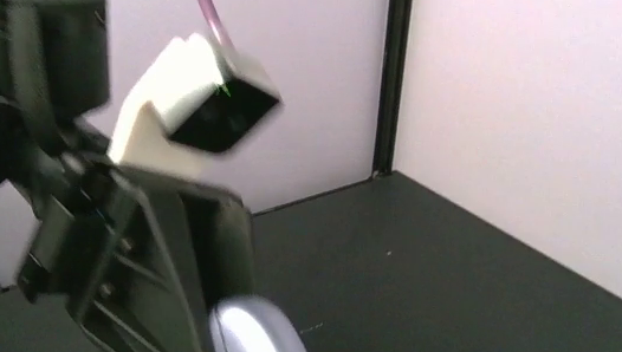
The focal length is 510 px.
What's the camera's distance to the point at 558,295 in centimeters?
69
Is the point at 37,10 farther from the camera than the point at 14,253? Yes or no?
No
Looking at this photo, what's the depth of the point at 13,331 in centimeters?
58
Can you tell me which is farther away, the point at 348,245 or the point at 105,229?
point at 348,245
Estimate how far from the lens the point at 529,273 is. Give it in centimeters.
73
